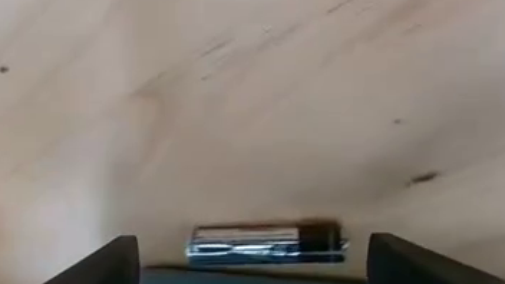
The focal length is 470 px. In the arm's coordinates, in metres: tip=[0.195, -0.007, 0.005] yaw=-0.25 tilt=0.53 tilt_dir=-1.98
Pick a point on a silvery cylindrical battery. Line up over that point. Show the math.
Silvery cylindrical battery: at (310, 241)
Where the gripper would land: (253, 194)
Error right in the image ≈ 0.017 m
Error up in the image ≈ -0.014 m
Image right, in the arm's axes = (cos(yaw), sin(yaw)) = (cos(-0.25), sin(-0.25)) = (0.969, -0.247)
Image up, in the arm's axes = (-sin(yaw), cos(yaw)) = (0.247, 0.969)
Move = error right · image right + error up · image up = 0.017 · (0.969, -0.247) + (-0.014) · (0.247, 0.969) = (0.013, -0.018) m
New position = tip + move = (0.195, -0.007) + (0.013, -0.018) = (0.208, -0.025) m
Length of the move = √(0.013² + (-0.018)²) = 0.022 m
Lined up before the move (within 0.02 m)? 0.022 ≥ 0.02, so no
